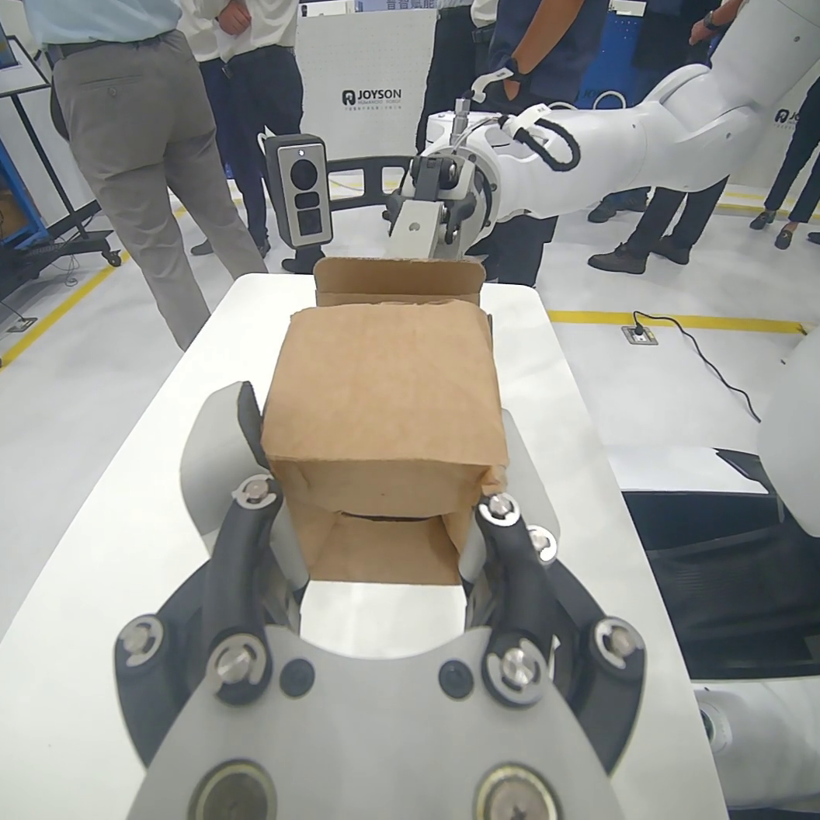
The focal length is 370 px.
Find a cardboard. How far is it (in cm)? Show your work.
Position in the image: (383, 439)
Edges: (264, 417), (503, 424)
Size in the image = √((503 − 264)² + (424 − 417)²) = 239 px
Real size ≈ 6.6 cm
Depth = focal length × real size ÷ size in the image = 370 × 6.6 ÷ 239 = 10.2 cm
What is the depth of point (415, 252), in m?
0.17
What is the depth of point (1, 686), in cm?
27.4
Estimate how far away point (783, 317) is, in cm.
163.9
